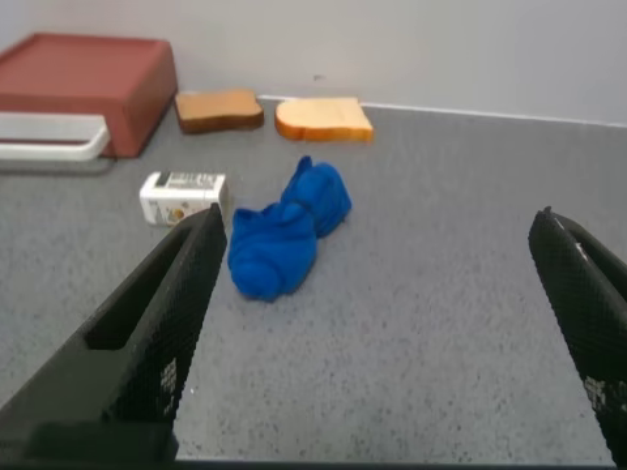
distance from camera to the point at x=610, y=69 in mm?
634 mm
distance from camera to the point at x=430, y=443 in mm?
282 mm
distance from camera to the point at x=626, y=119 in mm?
680 mm
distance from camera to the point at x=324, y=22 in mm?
622 mm
